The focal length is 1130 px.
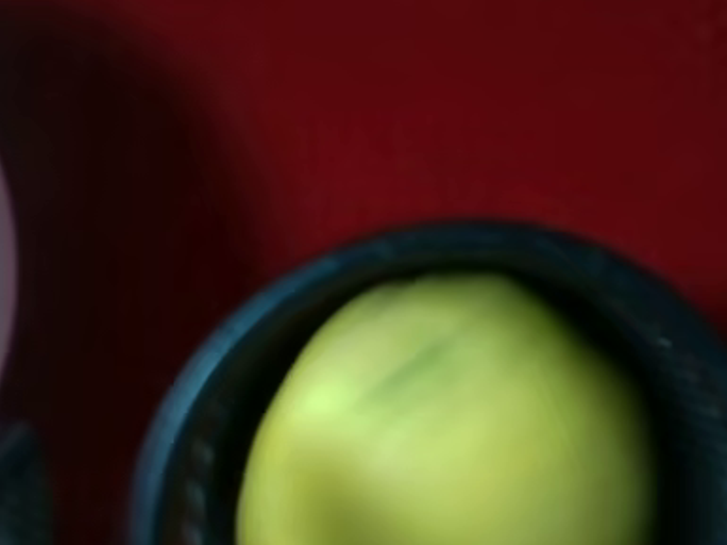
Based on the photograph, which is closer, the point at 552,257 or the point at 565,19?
the point at 552,257

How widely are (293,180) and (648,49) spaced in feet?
0.26

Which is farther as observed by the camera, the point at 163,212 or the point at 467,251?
the point at 163,212

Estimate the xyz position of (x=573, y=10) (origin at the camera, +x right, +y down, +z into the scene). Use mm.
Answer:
(44, -55, 235)

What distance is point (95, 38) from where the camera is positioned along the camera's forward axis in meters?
0.26

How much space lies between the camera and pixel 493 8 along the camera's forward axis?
0.783ft

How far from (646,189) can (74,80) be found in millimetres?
129

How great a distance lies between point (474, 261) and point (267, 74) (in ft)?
0.35

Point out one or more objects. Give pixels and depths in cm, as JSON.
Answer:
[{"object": "lemon", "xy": [446, 487], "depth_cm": 15.2}]

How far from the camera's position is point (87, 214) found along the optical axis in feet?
0.84

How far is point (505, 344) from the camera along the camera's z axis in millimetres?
154

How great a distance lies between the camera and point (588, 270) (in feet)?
0.49

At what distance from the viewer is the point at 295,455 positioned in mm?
158

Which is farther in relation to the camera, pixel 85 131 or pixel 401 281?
pixel 85 131

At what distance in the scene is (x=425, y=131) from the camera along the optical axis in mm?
241

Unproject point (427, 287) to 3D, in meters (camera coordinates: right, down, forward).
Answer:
(0.009, 0.002, 0.158)

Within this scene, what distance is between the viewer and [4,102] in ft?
0.86

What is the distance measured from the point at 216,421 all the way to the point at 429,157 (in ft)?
0.33
